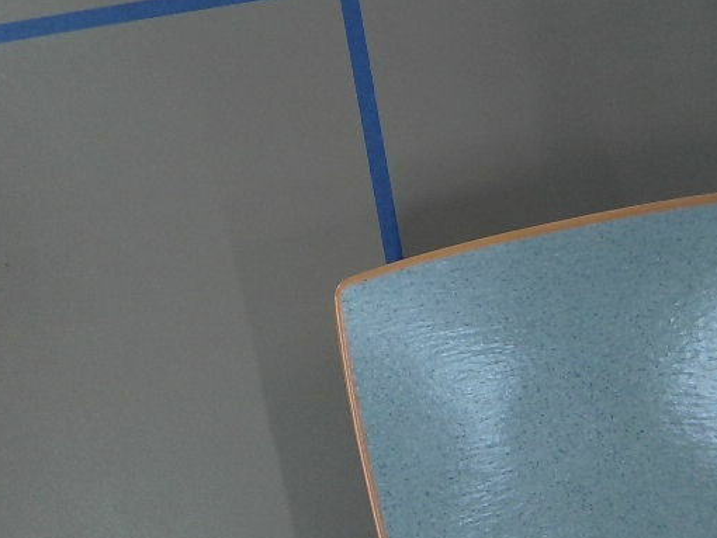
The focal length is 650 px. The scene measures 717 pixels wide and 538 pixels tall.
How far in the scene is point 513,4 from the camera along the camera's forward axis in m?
0.354

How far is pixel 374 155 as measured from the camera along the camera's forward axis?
359 mm

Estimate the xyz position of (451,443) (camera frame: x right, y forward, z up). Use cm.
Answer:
(4.4, 30.9, -8.2)

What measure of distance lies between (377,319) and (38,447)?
0.208 meters

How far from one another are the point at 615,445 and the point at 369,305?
13.6cm

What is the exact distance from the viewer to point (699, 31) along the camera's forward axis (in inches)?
13.95

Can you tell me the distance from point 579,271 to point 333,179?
0.140 metres

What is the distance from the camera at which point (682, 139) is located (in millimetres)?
358

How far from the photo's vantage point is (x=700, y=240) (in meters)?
0.303

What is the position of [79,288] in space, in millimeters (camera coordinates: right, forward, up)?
(-152, 363, -11)

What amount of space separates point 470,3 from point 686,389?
231 millimetres

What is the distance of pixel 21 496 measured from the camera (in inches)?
14.57

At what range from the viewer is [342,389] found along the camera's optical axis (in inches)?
14.41

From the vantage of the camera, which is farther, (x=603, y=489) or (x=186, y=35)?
(x=186, y=35)

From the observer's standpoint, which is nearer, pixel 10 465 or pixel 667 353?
pixel 667 353

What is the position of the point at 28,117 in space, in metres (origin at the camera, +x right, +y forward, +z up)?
(-0.178, 0.358, 0.082)

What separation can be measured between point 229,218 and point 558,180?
0.603 feet

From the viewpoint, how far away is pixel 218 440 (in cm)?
36.8

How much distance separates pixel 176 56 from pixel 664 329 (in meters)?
0.289

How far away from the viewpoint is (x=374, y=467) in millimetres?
311

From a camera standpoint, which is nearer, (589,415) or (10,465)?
(589,415)
